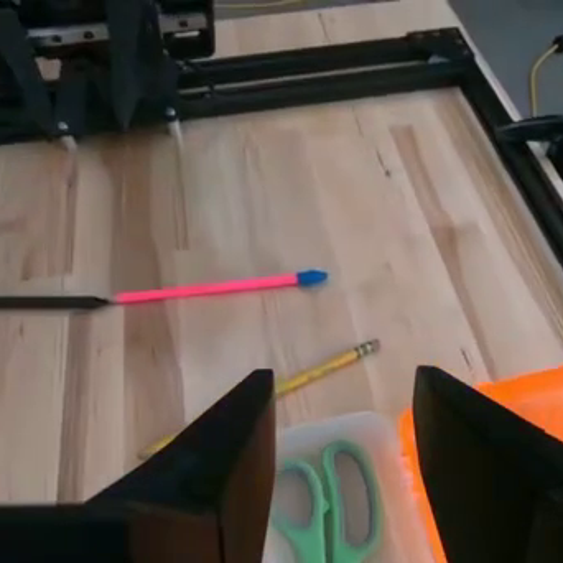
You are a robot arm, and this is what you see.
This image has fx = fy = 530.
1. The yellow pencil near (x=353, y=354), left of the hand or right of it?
right
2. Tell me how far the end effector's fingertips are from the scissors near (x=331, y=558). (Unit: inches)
9.6 in
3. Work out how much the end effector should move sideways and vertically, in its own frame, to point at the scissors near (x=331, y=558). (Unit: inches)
right 0.5 in, down 7.8 in
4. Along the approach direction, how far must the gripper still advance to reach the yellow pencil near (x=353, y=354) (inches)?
10.4 in
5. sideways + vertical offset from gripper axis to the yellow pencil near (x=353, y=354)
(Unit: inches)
right 1.4 in, down 4.9 in
